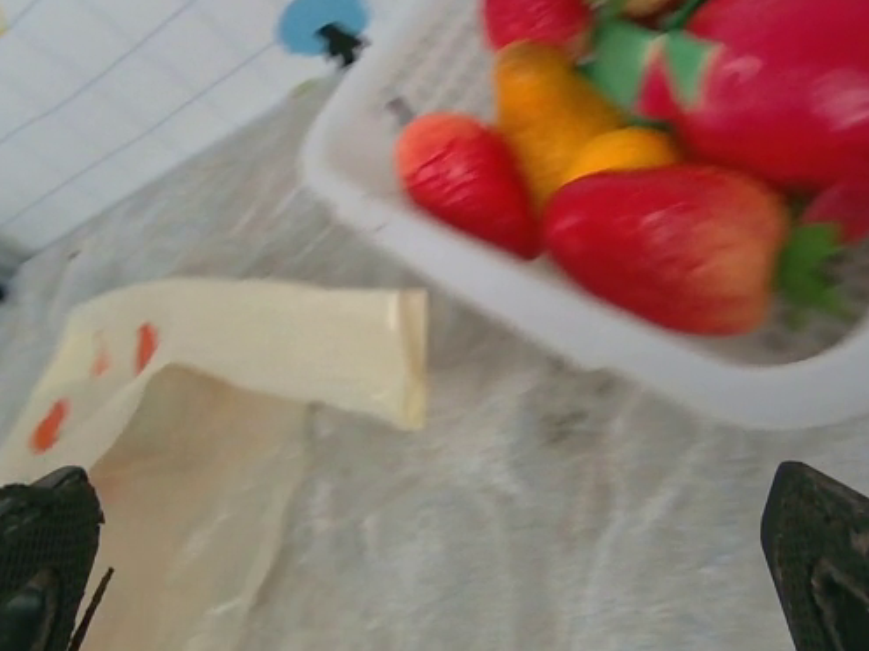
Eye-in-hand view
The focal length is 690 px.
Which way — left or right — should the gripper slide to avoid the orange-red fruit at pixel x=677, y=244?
left

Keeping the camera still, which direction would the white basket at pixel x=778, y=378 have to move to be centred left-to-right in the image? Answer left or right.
left

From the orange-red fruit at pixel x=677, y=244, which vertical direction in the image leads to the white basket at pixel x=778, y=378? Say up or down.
down

